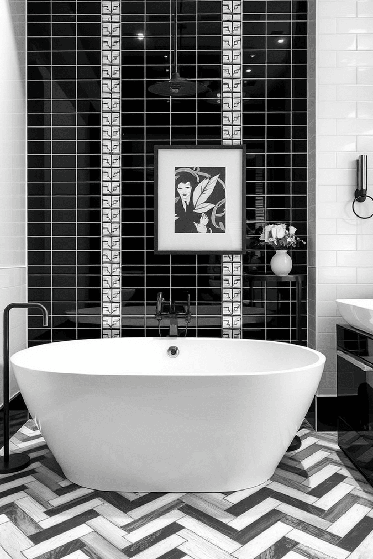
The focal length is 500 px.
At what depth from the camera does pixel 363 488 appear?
2.38 m

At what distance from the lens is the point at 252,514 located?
6.74ft

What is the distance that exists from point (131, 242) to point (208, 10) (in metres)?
1.65

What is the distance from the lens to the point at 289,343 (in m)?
3.33

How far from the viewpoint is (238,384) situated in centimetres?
204

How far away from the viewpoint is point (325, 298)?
3.25 m

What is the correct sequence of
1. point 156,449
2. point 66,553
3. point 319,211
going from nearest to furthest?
point 66,553, point 156,449, point 319,211

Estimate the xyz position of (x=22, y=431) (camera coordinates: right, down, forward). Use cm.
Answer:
(-103, 96, 308)

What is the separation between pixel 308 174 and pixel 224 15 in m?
1.22

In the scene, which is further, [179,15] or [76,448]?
[179,15]

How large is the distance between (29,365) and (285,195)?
79.7 inches

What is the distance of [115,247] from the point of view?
11.2ft

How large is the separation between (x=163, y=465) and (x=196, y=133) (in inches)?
87.4

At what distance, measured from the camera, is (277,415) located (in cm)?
215

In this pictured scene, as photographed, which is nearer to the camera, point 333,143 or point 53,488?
point 53,488

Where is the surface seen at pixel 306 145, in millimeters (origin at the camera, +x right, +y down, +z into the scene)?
(812, -906, 3441)

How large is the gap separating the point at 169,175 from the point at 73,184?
66cm

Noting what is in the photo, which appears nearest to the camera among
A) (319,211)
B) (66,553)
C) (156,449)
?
(66,553)

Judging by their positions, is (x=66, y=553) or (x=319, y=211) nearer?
(x=66, y=553)

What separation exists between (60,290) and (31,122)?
3.83 ft

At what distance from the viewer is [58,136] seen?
3428 mm

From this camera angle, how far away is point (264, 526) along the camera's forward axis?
1.96 meters

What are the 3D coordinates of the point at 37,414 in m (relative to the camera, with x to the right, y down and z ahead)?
(-0.66, 0.60, 2.18)
